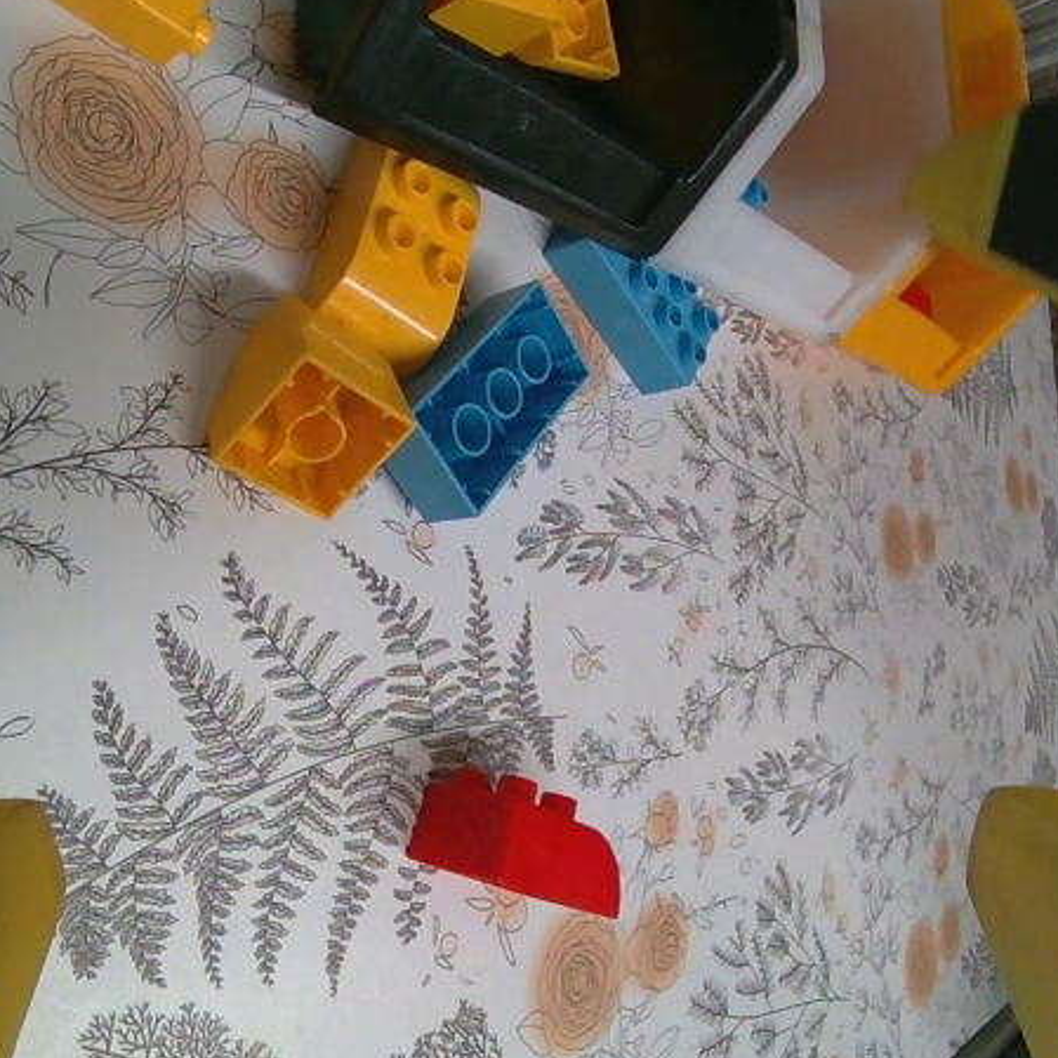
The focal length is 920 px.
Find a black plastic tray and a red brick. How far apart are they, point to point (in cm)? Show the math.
Black plastic tray: at (512, 109), depth ≈ 22.2 cm
Red brick: at (517, 840), depth ≈ 21.1 cm
Gap across the image ≈ 17.3 cm
Depth gap = 22.2 - 21.1 = 1.1 cm
Total distance = √(gap across the image² + depth gap²) = √(17.3² + 1.1²) = 17.3 cm
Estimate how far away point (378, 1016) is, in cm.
21.6
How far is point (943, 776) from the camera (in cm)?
48.1
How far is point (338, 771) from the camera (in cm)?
21.5
